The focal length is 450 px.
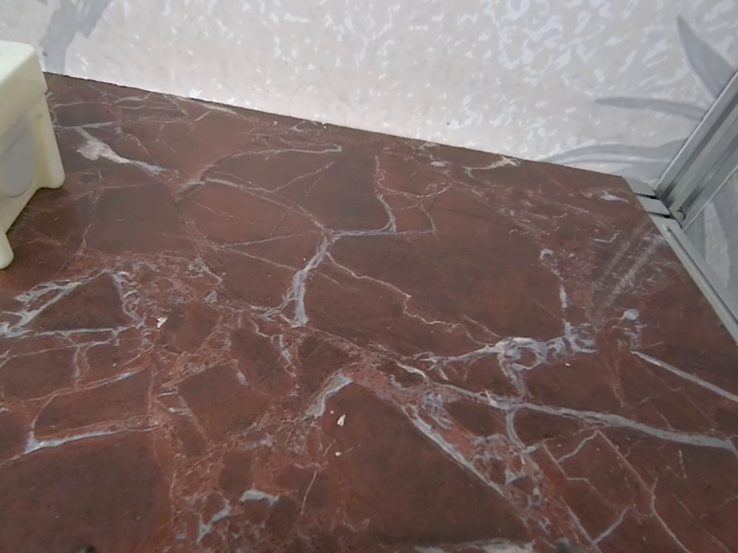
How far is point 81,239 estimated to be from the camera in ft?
0.806

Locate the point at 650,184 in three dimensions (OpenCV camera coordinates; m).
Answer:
(0.280, -0.085, 0.494)

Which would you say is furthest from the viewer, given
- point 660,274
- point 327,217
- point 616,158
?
point 616,158

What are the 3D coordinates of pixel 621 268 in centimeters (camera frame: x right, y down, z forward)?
(17.7, -0.4, 34.1)

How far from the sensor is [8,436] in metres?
0.162

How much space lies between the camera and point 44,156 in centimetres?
25.3

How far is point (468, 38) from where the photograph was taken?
41.1cm

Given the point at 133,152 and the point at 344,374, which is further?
the point at 133,152

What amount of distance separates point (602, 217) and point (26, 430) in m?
0.407

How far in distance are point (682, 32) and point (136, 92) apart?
0.462 metres

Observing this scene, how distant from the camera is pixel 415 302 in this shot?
0.270 meters

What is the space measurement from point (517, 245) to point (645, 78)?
0.220 meters

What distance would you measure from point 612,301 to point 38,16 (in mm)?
512

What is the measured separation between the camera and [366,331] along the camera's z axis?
245 millimetres

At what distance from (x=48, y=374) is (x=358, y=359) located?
14.5cm

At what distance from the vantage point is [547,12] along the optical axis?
40.2 centimetres

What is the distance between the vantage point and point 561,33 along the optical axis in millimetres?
411

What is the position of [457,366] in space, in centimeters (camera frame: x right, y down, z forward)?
(4.5, 4.5, 24.2)

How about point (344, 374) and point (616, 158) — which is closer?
point (344, 374)

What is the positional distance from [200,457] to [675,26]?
474 millimetres

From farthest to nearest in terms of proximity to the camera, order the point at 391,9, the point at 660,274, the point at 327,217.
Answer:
the point at 391,9 → the point at 660,274 → the point at 327,217

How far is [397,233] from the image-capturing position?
31.3cm

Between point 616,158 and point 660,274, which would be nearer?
point 660,274
